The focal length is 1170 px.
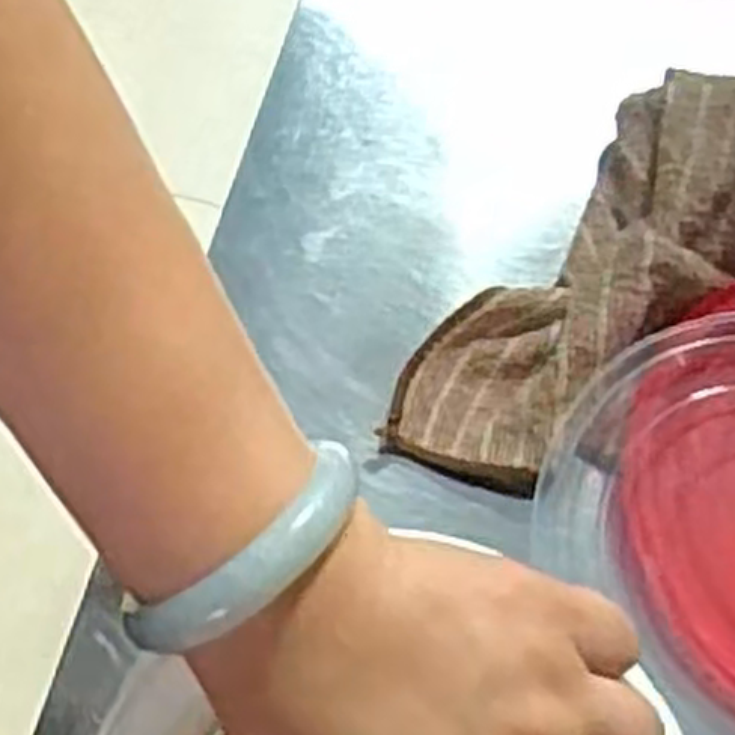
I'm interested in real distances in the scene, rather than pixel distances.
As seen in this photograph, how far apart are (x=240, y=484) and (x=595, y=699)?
113 mm

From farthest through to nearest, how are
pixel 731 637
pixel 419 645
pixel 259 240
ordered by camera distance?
pixel 259 240, pixel 731 637, pixel 419 645

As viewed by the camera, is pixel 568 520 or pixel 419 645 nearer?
pixel 419 645

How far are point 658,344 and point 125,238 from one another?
224mm

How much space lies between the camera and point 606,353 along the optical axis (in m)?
0.419

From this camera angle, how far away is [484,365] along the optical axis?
17.23 inches

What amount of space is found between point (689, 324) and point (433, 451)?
101mm

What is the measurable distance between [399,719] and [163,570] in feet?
0.220

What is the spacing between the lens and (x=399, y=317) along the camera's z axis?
447mm

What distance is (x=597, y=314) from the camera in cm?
42.0

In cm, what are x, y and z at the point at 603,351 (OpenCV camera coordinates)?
(8.2, -0.7, 41.8)

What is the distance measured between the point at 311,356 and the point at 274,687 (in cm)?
17.0

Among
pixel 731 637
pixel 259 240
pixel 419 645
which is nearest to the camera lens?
pixel 419 645

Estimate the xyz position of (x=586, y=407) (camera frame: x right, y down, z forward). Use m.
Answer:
(0.076, 0.013, 0.416)

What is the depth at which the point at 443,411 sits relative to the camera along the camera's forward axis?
43.1 cm

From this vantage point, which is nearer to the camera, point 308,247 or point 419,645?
point 419,645

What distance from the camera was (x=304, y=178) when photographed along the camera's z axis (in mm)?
471

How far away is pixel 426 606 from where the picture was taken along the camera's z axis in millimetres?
297

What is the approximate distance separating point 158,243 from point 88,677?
271 millimetres

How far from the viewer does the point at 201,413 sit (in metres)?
0.269

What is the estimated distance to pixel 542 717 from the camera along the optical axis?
304 mm

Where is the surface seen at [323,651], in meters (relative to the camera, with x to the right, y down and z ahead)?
(-0.011, 0.066, 0.287)
